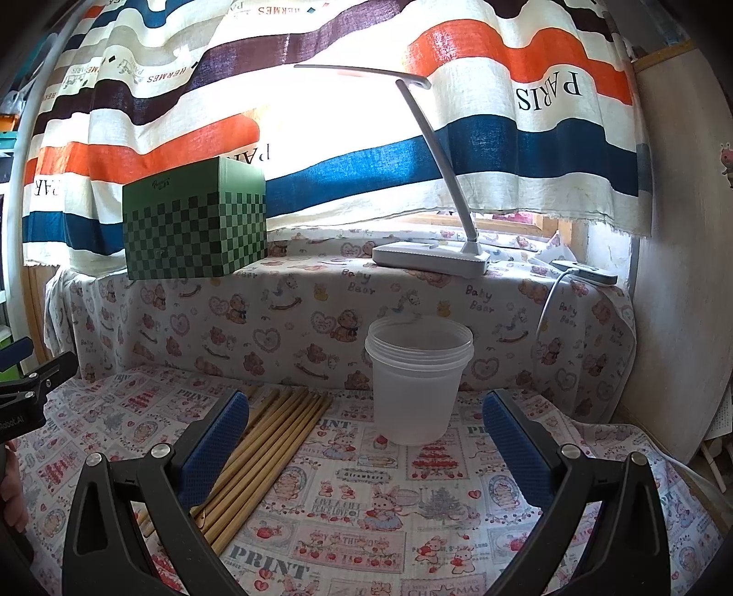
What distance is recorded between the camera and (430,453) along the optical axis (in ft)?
0.76

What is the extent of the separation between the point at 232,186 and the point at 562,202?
1.257 feet

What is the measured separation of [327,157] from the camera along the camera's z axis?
0.36m

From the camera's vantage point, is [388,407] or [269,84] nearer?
[388,407]

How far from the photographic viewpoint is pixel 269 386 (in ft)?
1.09

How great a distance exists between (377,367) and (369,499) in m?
0.11

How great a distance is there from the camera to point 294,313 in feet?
1.01

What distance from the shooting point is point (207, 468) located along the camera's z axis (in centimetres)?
6.5

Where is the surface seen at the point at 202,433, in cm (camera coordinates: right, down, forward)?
(-5.0, 3.8, 6.9)

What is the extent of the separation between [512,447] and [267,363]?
1.006 ft

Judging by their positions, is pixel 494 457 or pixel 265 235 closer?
pixel 494 457

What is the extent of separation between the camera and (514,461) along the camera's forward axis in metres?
0.07

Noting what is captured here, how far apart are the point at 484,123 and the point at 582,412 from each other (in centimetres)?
42.6

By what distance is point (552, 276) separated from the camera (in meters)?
0.30

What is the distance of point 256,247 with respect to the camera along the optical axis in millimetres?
359

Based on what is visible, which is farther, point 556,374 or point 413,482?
point 556,374

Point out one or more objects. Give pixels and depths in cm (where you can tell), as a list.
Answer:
- printed tablecloth (366, 499): 18.1 cm
- wall (678, 320)
- white desk lamp (430, 254): 28.5 cm
- translucent plastic cup (418, 379): 21.4 cm

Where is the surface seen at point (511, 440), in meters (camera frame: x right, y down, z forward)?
(0.049, 0.045, 0.079)
